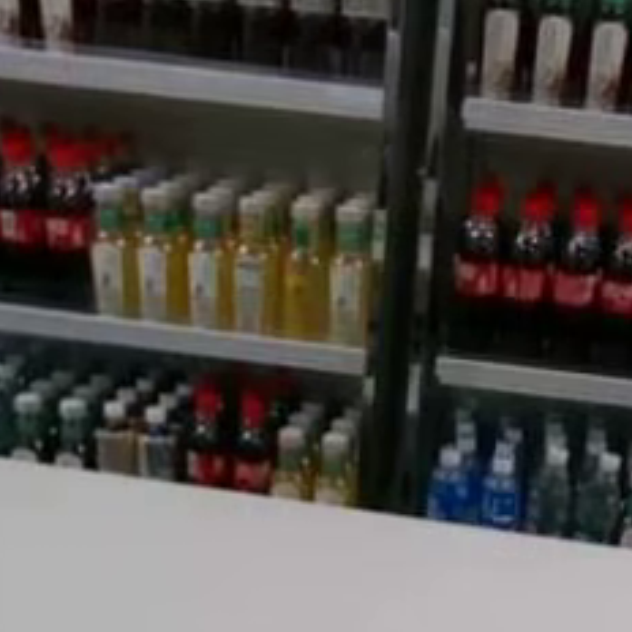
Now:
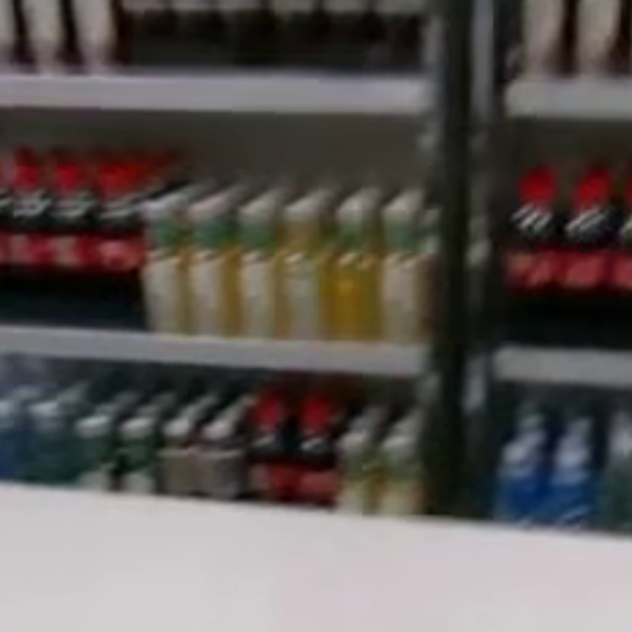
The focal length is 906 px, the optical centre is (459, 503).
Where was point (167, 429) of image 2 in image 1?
[103, 410]
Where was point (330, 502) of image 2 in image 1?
[269, 493]
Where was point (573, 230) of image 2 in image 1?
[519, 245]
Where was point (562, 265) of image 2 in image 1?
[506, 278]
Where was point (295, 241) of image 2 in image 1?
[247, 233]
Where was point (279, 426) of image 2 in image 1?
[217, 415]
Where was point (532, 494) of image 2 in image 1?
[464, 498]
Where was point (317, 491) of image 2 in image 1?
[254, 482]
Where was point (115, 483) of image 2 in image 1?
[45, 462]
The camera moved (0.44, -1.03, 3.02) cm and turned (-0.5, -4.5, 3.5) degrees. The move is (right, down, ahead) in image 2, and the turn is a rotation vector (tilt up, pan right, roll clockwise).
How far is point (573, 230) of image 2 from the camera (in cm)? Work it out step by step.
In image 1: (519, 245)
Lens distortion: small
Corrected for the turn = (519, 245) rotated by (0.5, 4.5, -3.5) degrees = (575, 229)
Parallax in x = 575 − 573 = 2 px, too small to triangulate
Depth by eye ≈ 125.2 cm
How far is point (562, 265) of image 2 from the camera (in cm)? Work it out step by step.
In image 1: (506, 278)
Lens distortion: small
Corrected for the turn = (506, 278) rotated by (0.5, 4.5, -3.5) degrees = (564, 263)
Parallax in x = 564 − 562 = 2 px, too small to triangulate
Depth by eye ≈ 126.4 cm
